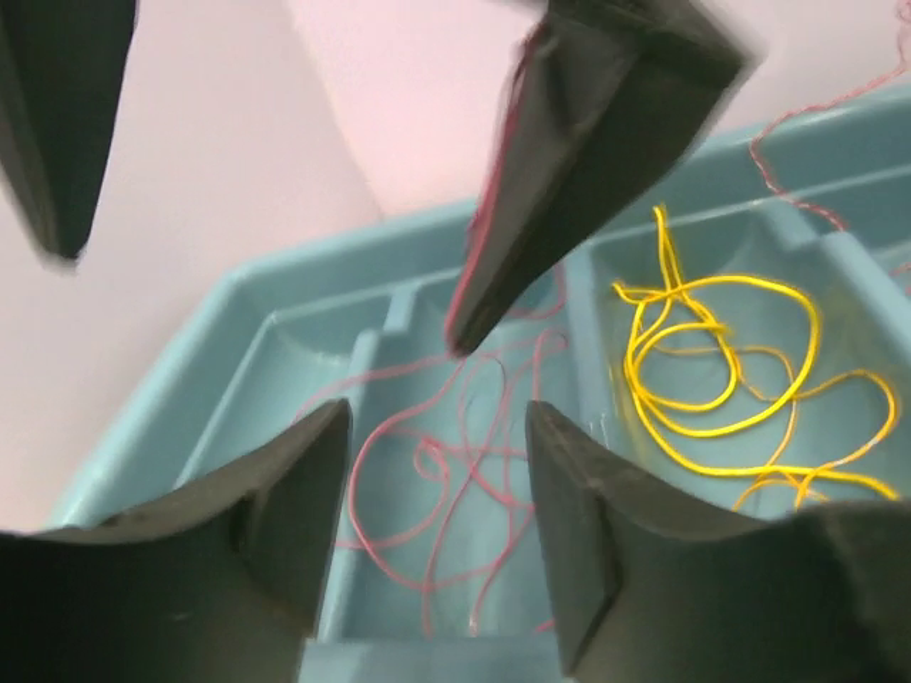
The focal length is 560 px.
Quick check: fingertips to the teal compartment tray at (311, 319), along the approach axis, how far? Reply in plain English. Along the gripper's pointing direction, the teal compartment tray lies ahead of the fingertips by 0.200 metres.
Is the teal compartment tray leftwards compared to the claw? yes
